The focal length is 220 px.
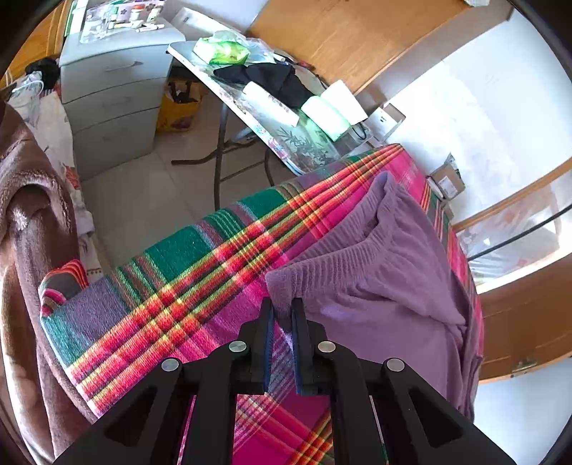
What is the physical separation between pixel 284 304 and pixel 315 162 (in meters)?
0.38

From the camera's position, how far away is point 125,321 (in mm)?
89

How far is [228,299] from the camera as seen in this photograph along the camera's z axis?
0.13 meters

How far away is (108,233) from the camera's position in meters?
0.61

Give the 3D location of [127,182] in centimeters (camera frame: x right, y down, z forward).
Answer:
(-64.7, -26.0, 71.1)

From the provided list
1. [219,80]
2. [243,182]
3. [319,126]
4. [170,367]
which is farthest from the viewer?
[243,182]

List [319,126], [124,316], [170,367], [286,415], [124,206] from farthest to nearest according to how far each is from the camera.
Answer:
1. [124,206]
2. [319,126]
3. [286,415]
4. [124,316]
5. [170,367]

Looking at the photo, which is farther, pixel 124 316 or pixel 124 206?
pixel 124 206

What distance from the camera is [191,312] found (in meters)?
0.11

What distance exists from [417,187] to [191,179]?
85.0cm

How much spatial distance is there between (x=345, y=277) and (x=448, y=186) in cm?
132.5

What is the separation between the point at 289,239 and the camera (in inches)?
6.69

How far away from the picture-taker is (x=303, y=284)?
0.483ft

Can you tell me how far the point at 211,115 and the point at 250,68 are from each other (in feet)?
2.65

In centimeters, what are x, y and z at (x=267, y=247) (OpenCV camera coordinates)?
(-1.2, 0.2, 15.6)

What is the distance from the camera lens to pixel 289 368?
130 millimetres

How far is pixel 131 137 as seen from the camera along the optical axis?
0.64 meters

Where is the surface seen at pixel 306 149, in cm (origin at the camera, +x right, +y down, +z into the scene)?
(4.8, -20.9, 44.8)

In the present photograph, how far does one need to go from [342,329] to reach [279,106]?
1.551 feet

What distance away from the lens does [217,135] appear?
103.9 cm

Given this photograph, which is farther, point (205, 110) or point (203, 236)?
point (205, 110)

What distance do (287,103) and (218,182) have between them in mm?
427

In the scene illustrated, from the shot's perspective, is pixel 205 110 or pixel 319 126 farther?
pixel 205 110
